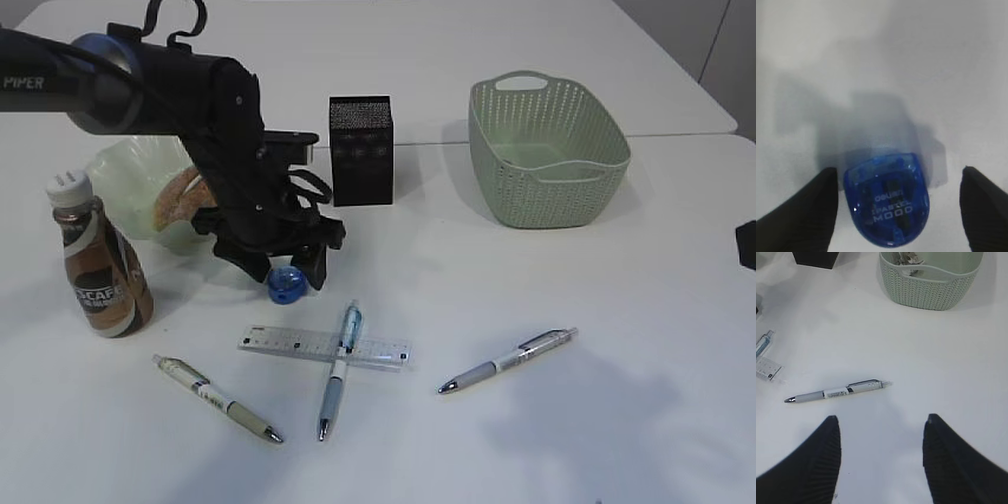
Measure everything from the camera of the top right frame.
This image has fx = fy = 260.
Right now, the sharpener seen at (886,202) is 12 millimeters from the gripper tips.
